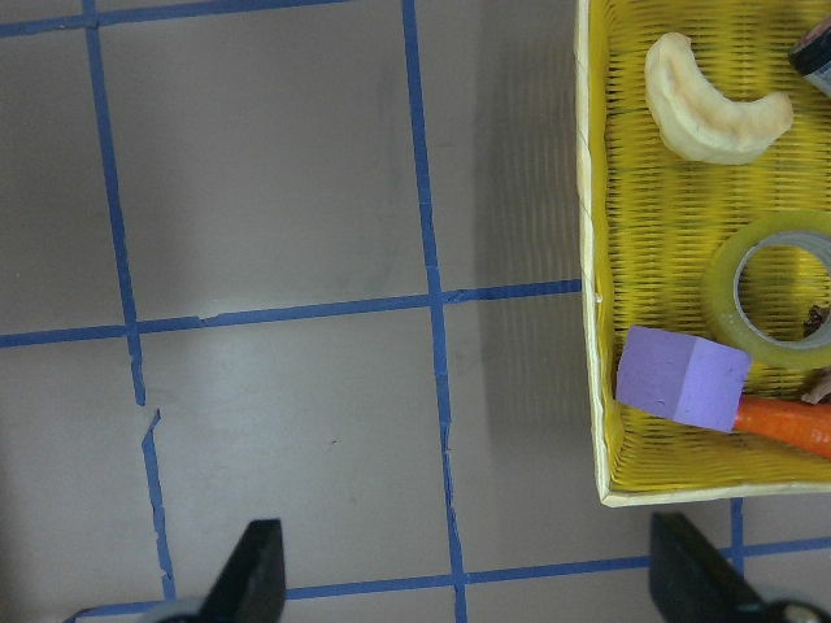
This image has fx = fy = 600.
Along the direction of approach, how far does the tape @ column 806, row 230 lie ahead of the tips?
Around 26.9 centimetres.
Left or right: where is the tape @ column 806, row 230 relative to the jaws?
Right.
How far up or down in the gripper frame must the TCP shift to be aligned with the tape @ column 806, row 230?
Up by 8.8 centimetres.
